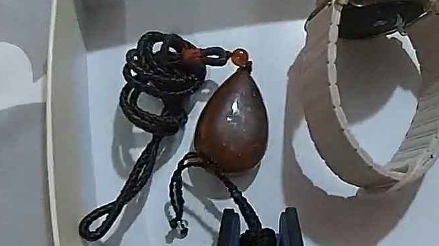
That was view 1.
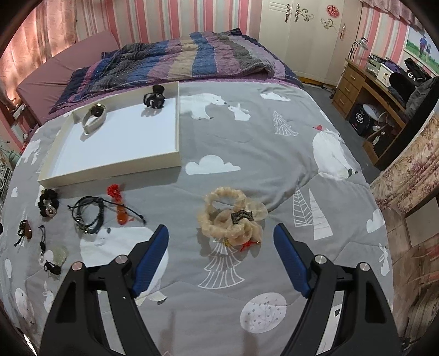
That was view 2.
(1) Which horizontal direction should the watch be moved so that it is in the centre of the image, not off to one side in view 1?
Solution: left
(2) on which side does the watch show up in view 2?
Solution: left
